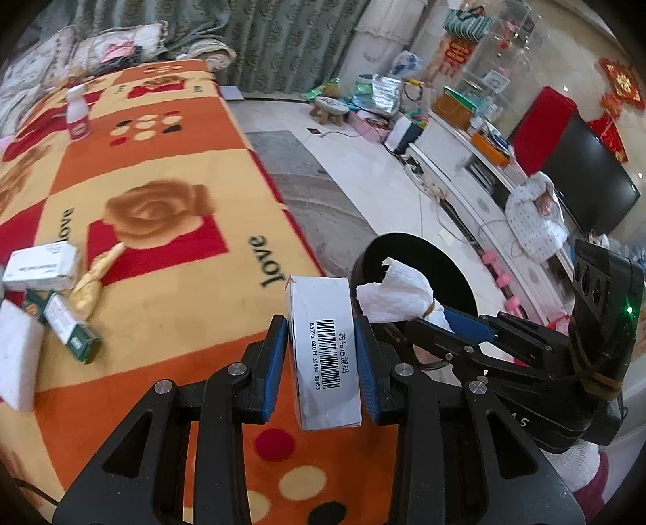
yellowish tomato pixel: Can't see any yellowish tomato
pixel of the patterned blanket: x=170, y=258
viewer distance to the white carton at x=325, y=355 (millimetres): 101
